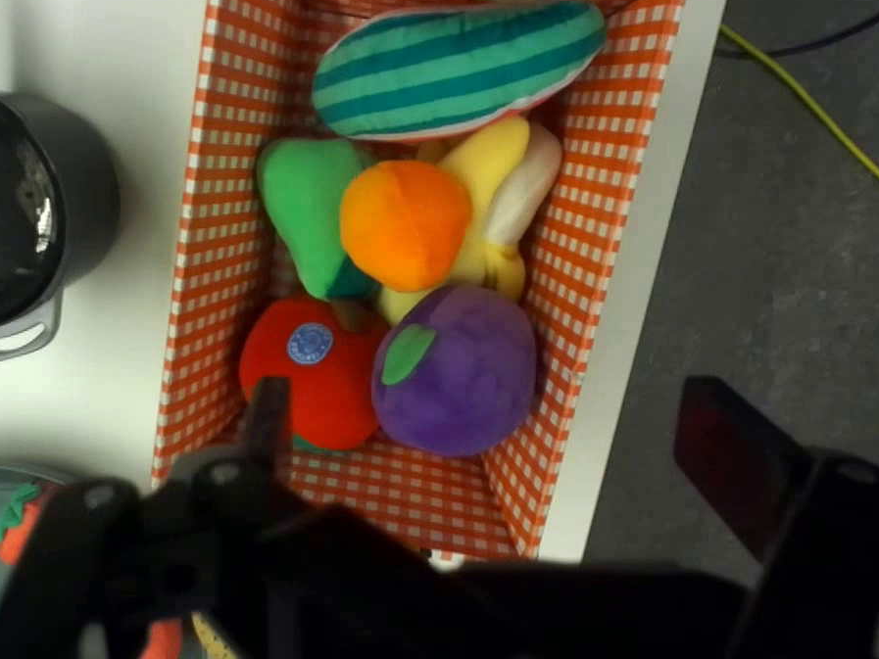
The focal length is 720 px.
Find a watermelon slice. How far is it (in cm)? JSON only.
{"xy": [458, 67], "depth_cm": 26.2}
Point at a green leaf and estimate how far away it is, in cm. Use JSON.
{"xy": [408, 354], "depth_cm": 29.3}
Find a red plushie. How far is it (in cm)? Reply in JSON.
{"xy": [320, 386], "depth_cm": 33.6}
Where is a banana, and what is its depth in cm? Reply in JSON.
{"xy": [487, 179], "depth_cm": 31.2}
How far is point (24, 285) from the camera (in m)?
0.335
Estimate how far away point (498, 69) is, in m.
0.259
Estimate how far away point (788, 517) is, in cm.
9.6
